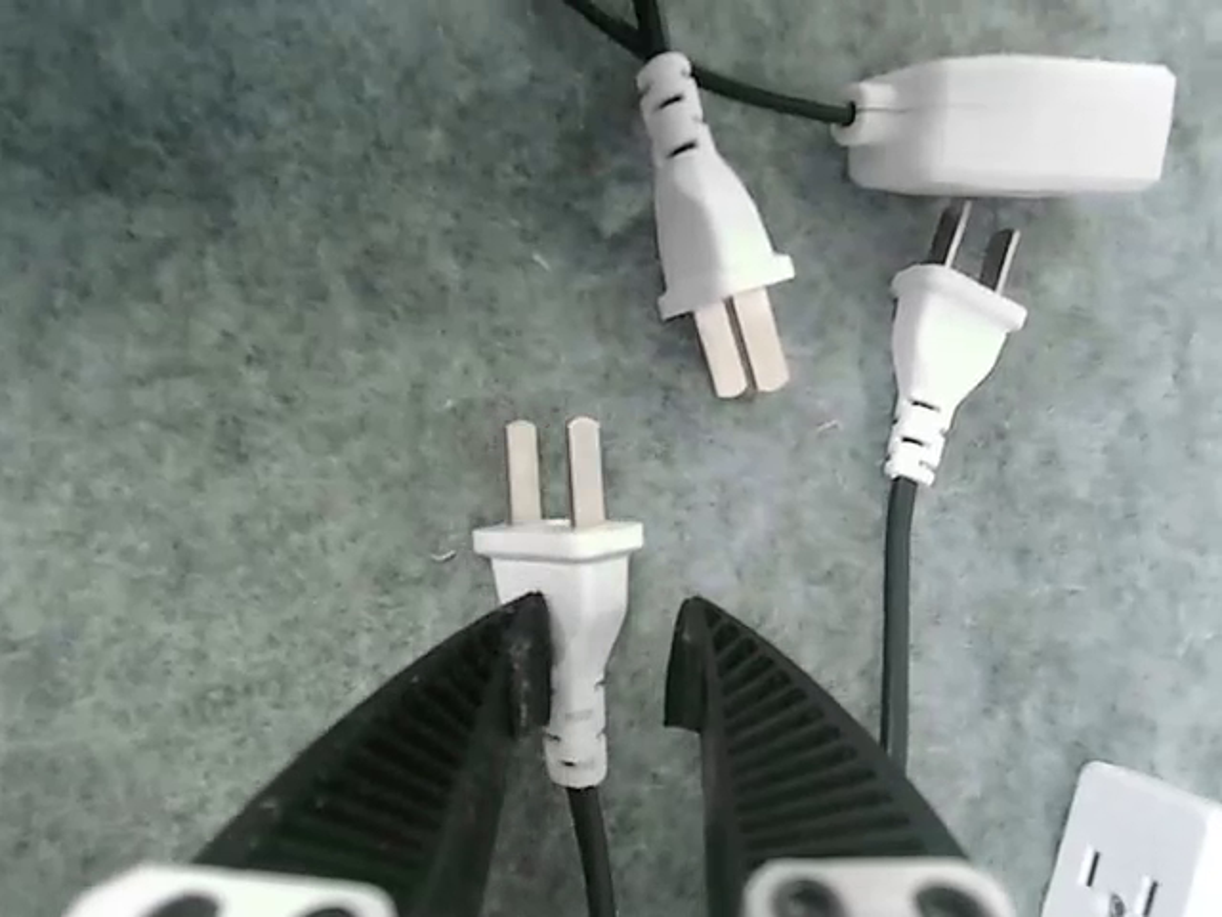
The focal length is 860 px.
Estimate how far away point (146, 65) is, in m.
0.11
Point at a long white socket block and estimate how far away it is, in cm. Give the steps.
Location: (1012, 125)
Opposite edges: (850, 125), (1171, 125)
Apparent span = 1171 - 850 = 321 px
Actual span ≈ 5.5 cm
Distance from the camera = focal length × actual span / apparent span = 860 × 5.5 / 321 = 14.7 cm
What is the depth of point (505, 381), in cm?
13.2
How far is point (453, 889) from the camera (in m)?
0.08
